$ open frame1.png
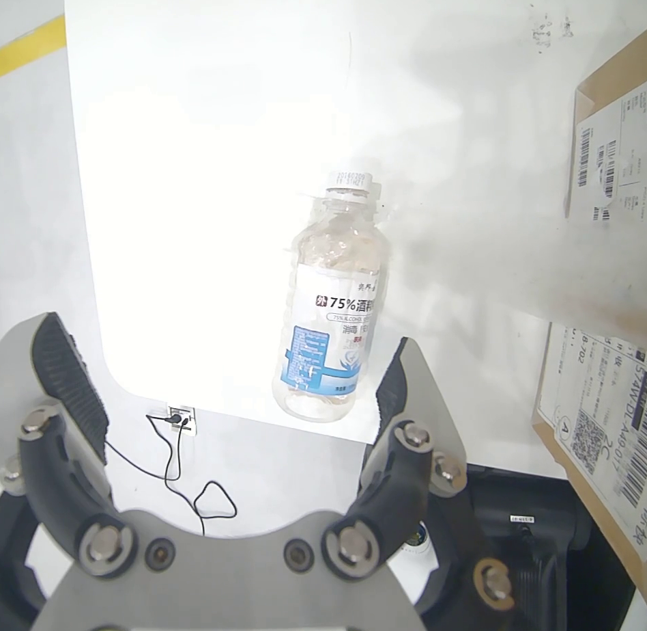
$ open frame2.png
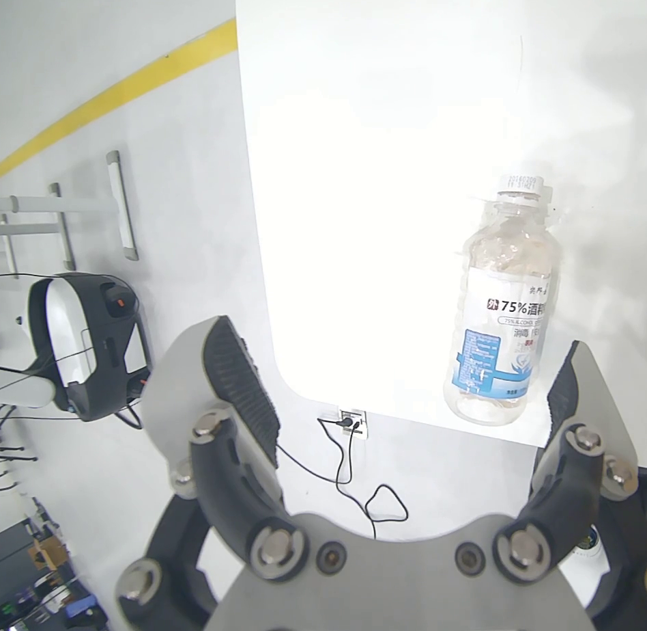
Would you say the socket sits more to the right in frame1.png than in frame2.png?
no

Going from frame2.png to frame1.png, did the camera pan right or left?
right

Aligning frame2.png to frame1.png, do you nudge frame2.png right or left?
left

